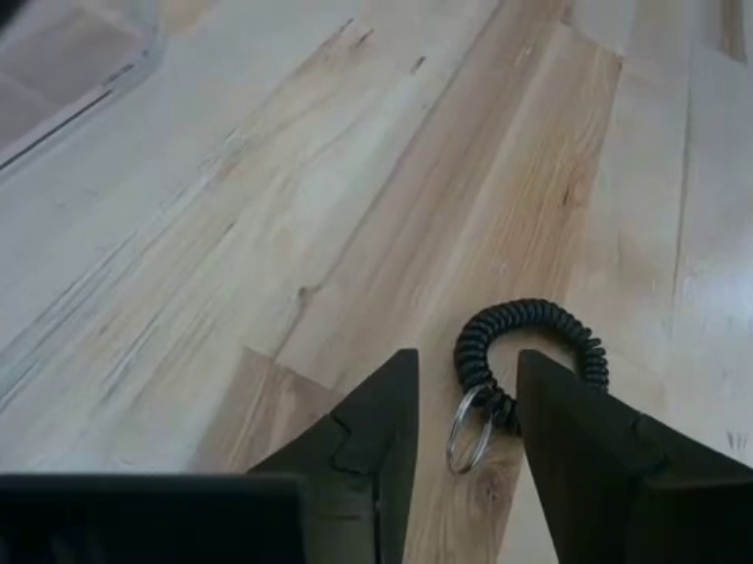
From the wrist camera view, how far is the black spring keychain at (524, 314) from the fingertips (inches)? Leave out the unit.
2.4

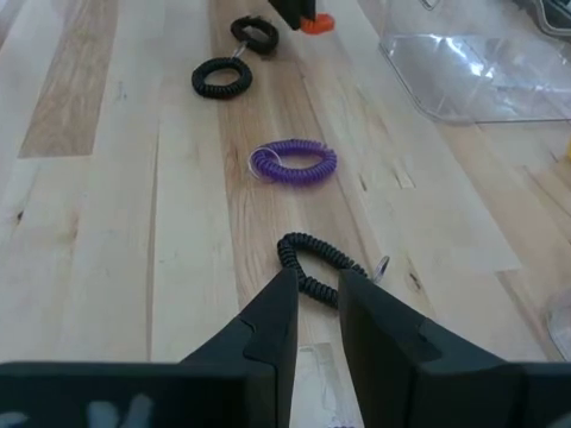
From the wrist camera view, how far is the purple keychain at (264, 161) from the fingertips (inches)? Leave out the unit.
6.4

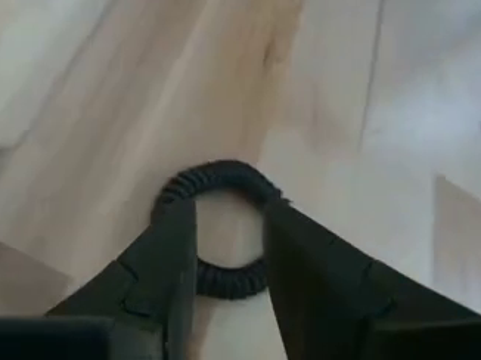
From the wrist camera view, how far is the black coiled keychain at (226, 174) from the fingertips (inches)? Leave out the unit.
2.1

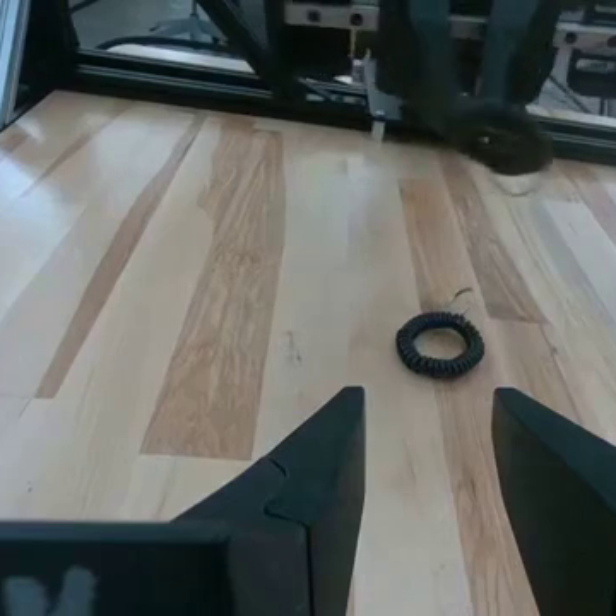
From the wrist camera view, how far is the black coil at (440, 368) from the fingertips (inches)? Leave out the unit.
7.3

